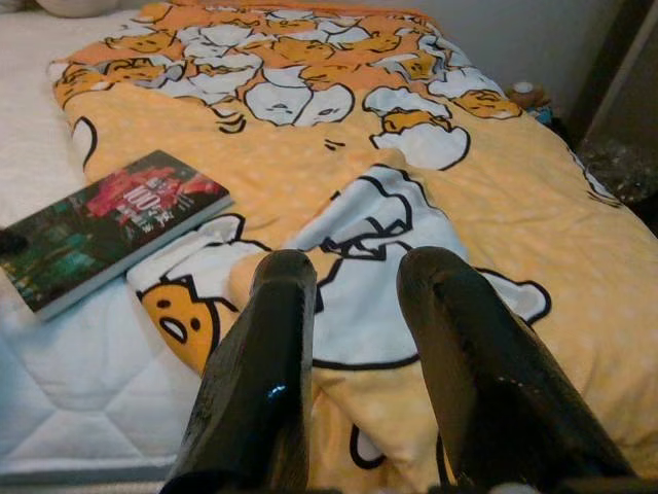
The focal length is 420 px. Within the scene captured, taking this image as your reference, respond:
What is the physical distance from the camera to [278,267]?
0.309ft

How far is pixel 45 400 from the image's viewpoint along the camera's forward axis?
1.036 feet

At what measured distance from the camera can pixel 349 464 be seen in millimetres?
286

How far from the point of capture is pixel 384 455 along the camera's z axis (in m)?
0.286

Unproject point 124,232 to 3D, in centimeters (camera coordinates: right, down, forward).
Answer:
(-19.2, -1.0, 38.7)

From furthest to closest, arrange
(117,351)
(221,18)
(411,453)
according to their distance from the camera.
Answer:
(221,18)
(117,351)
(411,453)

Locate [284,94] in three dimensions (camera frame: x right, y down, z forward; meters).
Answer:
(-0.077, -0.249, 0.697)

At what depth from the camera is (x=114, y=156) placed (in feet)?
1.582

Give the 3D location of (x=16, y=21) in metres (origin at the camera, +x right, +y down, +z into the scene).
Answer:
(-0.763, -0.538, 1.013)

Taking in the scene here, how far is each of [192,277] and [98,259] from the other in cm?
9.2

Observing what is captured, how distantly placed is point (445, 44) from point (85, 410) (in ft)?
3.138

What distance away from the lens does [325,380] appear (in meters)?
0.277

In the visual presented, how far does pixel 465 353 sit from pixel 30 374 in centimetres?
37.0

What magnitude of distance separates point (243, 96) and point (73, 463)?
0.556 meters

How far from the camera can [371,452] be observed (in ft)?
0.934

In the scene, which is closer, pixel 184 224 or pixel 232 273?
pixel 232 273

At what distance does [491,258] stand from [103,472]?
371 millimetres

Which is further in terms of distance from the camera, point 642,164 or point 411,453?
point 642,164

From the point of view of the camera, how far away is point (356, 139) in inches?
22.53

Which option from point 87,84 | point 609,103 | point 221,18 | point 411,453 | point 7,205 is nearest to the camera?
point 411,453

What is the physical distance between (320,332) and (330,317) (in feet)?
0.046

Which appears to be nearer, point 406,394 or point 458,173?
point 406,394

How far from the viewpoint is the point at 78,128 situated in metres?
0.533
